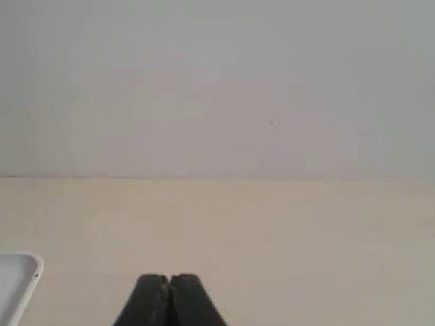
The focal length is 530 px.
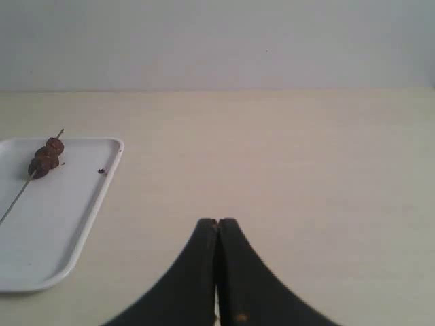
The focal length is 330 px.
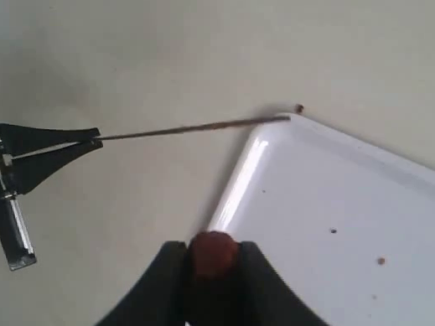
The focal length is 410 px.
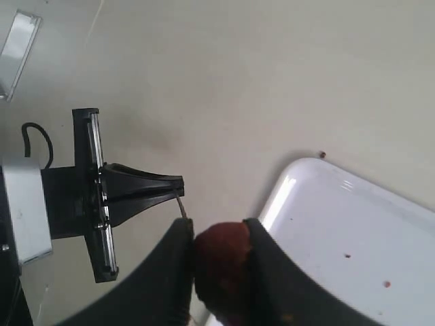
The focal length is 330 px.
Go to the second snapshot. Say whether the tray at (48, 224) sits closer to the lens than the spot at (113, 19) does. Yes
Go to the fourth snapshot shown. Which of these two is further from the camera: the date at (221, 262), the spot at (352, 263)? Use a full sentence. Comparing the date at (221, 262) with the spot at (352, 263), the object at greater depth is the spot at (352, 263).
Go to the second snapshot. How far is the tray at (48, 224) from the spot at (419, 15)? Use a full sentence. The actual distance between the tray at (48, 224) and the spot at (419, 15) is close to 63.7 cm.
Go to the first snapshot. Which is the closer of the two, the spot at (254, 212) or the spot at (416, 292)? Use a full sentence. Of the two, the spot at (254, 212) and the spot at (416, 292), the one nearest the camera is the spot at (416, 292).
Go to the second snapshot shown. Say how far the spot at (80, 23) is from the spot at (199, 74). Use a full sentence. A straight line from the spot at (80, 23) to the spot at (199, 74) would be 22.8 cm long.
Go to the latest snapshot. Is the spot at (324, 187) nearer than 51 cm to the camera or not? Yes
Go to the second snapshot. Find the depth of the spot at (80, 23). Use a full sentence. The camera sees the spot at (80, 23) at a depth of 59.7 cm.
